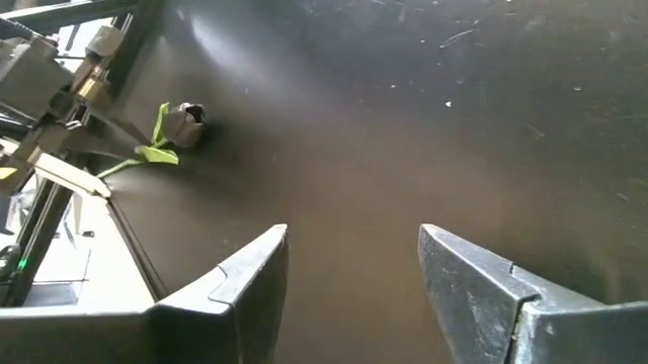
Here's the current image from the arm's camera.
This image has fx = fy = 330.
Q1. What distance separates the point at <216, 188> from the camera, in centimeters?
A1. around 29cm

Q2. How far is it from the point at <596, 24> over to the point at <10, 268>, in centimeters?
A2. around 73cm

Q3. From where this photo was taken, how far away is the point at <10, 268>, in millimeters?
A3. around 498mm

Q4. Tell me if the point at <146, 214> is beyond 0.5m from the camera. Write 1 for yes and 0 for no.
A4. 0

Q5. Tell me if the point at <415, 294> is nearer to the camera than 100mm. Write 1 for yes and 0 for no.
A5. 0

